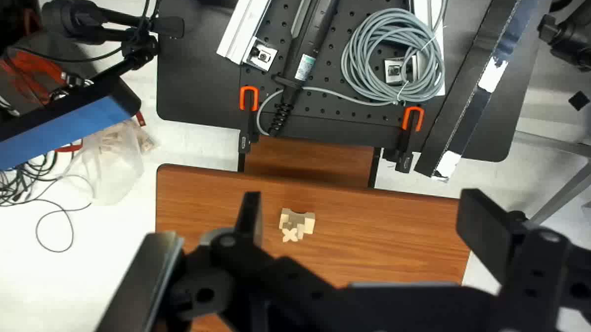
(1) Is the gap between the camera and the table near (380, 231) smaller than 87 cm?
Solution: yes
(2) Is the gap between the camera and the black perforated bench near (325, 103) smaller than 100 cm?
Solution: yes
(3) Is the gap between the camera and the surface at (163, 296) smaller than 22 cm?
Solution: yes
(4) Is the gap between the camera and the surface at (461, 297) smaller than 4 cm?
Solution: no
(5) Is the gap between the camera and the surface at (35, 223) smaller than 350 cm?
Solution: yes
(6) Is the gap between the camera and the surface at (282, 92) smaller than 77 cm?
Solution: yes
